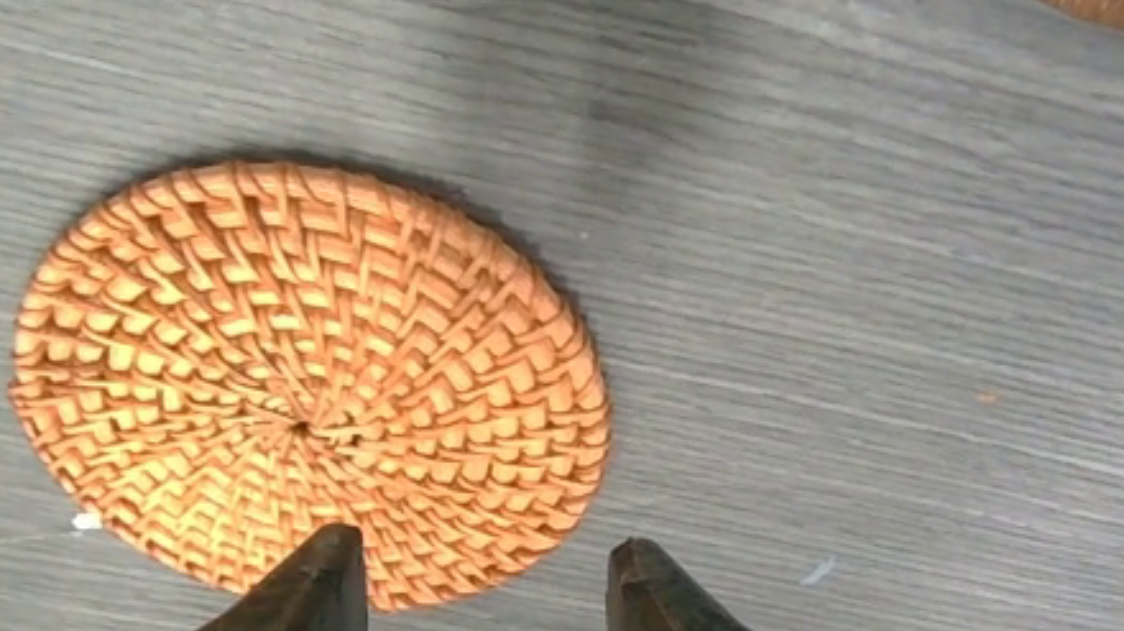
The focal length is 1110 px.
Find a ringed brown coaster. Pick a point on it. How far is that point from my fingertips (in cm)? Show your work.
Where the fingertips would meet: at (482, 554), depth ≈ 14.9 cm
Ringed brown coaster: at (305, 361), depth ≈ 18.8 cm
Forward = object depth - fingertip depth = 18.8 - 14.9 = 3.9 cm
Right of the fingertips ≈ -3.1 cm
Down from the fingertips ≈ -2.8 cm
Straight-line distance = sqrt(forward^2 + right^2 + down^2) = sqrt(3.9^2 + (-3.1)^2 + (-2.8)^2) = 5.7 cm
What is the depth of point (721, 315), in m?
0.183
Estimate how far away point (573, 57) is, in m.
0.153
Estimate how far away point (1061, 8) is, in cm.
14.4
